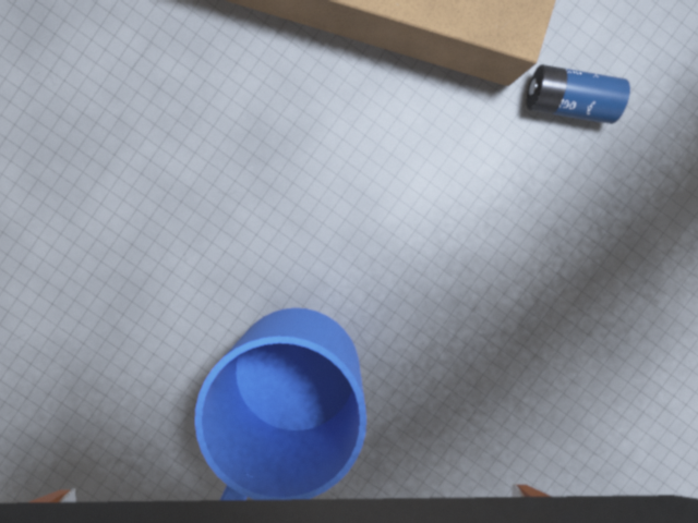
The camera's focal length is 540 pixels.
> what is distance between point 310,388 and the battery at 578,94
0.232m
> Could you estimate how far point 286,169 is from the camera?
0.329m
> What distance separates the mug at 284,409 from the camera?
0.334m
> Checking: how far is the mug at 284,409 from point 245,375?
0.032m
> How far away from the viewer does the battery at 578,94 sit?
0.304m
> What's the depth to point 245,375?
0.333m
